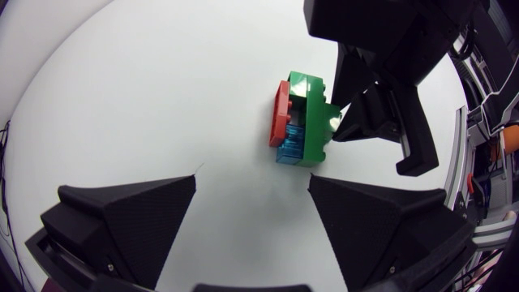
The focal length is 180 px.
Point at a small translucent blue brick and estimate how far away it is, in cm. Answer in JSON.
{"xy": [290, 150], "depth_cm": 16.2}
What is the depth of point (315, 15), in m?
0.07
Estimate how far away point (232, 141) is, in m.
0.19
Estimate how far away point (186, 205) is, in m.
0.10
